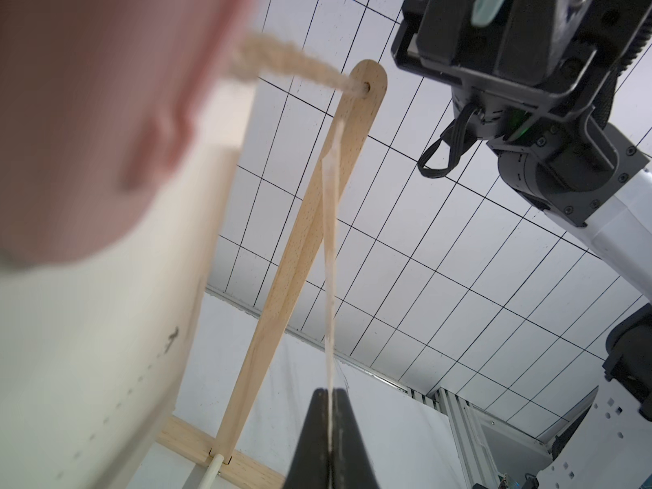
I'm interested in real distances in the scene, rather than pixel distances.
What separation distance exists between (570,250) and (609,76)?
0.504 m

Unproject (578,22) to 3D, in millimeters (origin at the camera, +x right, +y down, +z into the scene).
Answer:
(100, -82, 109)

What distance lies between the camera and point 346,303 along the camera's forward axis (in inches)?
24.76

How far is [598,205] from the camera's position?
0.208 meters

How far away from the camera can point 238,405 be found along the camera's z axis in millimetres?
303

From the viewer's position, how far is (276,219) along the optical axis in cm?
58.6

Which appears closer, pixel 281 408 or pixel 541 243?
pixel 281 408

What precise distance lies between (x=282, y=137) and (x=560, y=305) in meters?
0.628

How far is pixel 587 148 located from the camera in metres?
0.187

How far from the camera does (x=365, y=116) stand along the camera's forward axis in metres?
0.186

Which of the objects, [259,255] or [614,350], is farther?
[259,255]

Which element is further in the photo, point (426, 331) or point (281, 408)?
point (426, 331)

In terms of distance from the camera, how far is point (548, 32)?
0.339 feet

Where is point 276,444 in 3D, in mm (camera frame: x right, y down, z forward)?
(-72, 275, 401)

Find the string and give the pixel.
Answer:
[292, 68]

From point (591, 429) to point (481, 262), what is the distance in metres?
0.279

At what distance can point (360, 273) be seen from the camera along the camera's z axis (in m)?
0.596

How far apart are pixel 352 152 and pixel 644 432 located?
1.305ft
